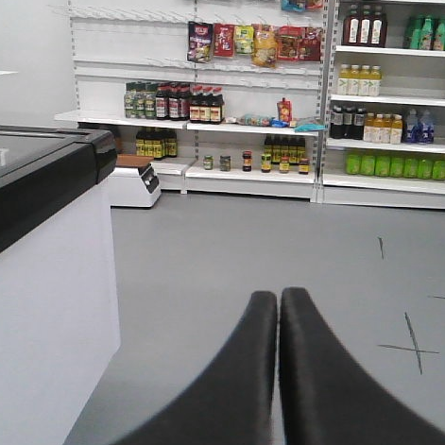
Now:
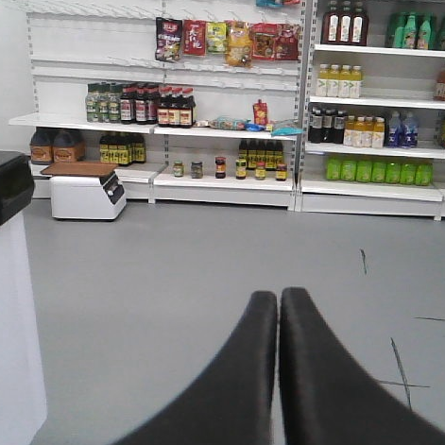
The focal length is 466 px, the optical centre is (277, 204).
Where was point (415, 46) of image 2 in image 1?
[431, 47]
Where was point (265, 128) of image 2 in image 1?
[288, 124]
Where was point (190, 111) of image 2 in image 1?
[219, 108]
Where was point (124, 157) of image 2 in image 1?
[158, 151]
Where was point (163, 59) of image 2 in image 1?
[195, 60]
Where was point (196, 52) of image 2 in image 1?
[225, 53]
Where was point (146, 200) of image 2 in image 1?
[179, 191]
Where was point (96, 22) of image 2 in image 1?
[134, 26]
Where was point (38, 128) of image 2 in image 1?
[80, 124]
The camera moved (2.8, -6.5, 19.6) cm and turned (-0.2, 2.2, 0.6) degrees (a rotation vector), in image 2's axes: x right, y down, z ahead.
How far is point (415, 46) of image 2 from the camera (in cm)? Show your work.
Match in image 1: (431, 47)
Lens distortion: small
Corrected for the turn = (431, 47) rotated by (0.2, -2.2, -0.6) degrees = (410, 46)
Disparity in x = 410 - 415 = -5 px, too small to triangulate
Depth ≈ 285.1 cm
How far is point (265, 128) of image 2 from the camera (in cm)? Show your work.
Match in image 1: (288, 124)
Lens distortion: small
Corrected for the turn = (288, 124) rotated by (0.2, -2.2, -0.6) degrees = (269, 122)
Disparity in y = 122 - 128 = -6 px, too small to triangulate
Depth ≈ 305.2 cm
